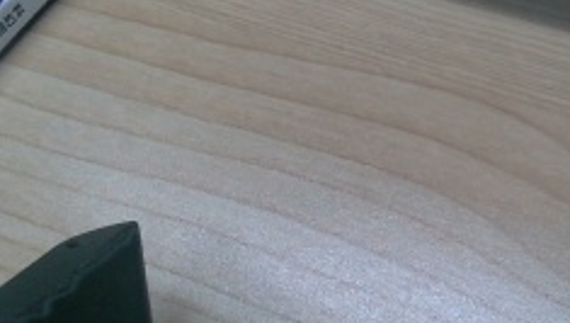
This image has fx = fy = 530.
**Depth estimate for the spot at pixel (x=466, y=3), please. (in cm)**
13.2 centimetres

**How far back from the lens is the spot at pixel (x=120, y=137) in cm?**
12.2 centimetres

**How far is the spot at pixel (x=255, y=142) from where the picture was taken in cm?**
11.7 centimetres

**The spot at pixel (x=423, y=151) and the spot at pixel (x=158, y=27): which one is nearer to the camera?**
the spot at pixel (x=423, y=151)

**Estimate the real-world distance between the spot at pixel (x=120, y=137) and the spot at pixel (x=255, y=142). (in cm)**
3.0 centimetres

